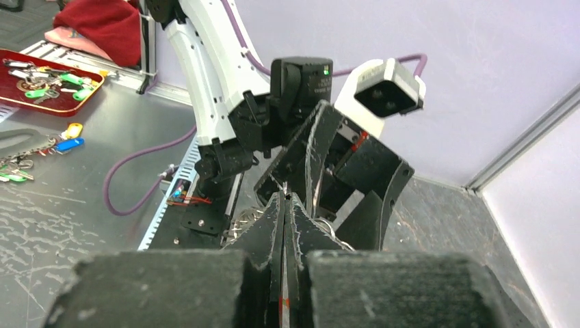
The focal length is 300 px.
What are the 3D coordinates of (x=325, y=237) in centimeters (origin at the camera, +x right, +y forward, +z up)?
(1.1, 8.8, -2.1)

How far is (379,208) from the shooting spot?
26.3 cm

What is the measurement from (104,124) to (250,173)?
329 mm

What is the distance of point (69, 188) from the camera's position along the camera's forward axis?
1.666ft

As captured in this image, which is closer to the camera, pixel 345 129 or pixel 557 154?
pixel 345 129

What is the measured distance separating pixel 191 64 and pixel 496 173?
90.0cm

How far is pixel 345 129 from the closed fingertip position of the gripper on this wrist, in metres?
0.135

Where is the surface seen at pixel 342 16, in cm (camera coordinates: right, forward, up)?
(11.7, 64.2, 32.4)

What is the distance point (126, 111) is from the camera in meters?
0.679

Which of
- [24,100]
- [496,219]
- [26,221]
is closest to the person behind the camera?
[26,221]

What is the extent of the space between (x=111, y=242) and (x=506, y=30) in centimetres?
87.6

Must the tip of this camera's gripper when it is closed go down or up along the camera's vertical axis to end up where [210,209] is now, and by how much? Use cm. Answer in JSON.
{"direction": "down", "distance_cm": 6.7}

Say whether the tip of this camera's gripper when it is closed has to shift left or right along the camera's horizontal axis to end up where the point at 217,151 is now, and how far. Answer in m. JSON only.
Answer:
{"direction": "left", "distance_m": 0.112}

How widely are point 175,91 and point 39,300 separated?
54.3 cm

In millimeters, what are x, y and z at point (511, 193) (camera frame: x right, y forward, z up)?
(624, 818, -78)

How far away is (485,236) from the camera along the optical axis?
2.498ft

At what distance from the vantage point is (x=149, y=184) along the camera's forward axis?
56.4cm

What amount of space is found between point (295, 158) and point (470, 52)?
0.643m

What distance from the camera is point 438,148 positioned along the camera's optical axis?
868mm

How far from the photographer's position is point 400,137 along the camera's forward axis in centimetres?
85.2

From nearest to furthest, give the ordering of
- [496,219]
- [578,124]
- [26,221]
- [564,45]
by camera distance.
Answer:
[26,221] → [564,45] → [578,124] → [496,219]

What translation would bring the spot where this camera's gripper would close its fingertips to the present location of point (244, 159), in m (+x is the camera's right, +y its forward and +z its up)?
(-0.074, 0.362, 0.026)

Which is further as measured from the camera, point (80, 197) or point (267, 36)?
point (267, 36)

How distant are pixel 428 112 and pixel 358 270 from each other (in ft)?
2.805

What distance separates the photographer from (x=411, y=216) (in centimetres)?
72.7

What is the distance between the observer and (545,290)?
67.2 centimetres

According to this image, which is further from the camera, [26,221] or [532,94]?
[532,94]
